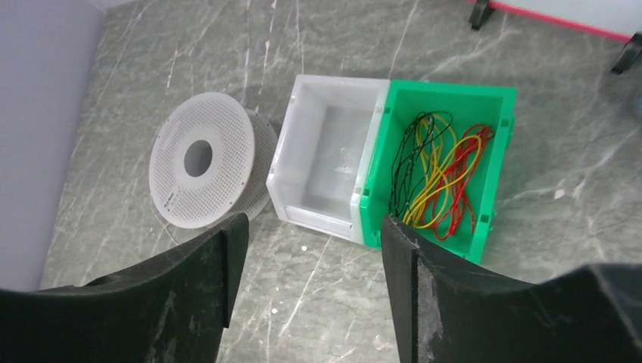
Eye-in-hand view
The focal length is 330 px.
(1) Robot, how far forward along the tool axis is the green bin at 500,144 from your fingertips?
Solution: about 13.3 cm
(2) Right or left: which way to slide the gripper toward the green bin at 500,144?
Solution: right
